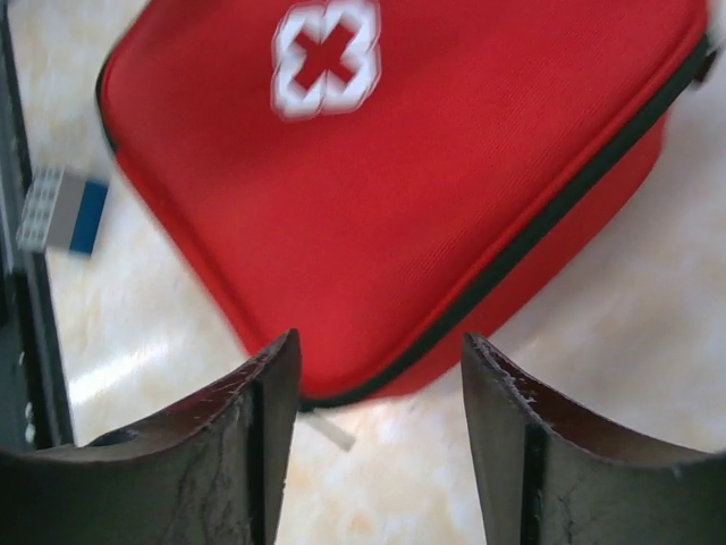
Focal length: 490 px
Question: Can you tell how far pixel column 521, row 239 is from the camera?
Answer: Roughly 17 cm.

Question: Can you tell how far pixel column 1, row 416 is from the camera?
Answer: Roughly 42 cm.

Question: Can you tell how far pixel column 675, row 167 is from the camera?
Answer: Roughly 24 cm.

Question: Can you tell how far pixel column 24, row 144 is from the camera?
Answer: Roughly 49 cm.

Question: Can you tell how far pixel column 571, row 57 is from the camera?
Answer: Roughly 17 cm.

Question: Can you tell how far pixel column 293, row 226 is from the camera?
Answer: Roughly 22 cm.

